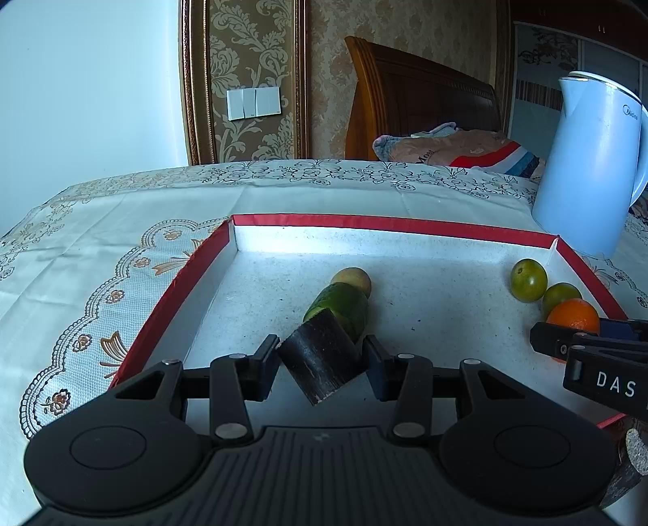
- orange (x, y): (573, 314)
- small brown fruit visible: Yep.
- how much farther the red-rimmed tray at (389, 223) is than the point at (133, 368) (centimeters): 12.2
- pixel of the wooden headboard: (421, 97)
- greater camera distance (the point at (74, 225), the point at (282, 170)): point at (282, 170)
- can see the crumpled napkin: Nope.
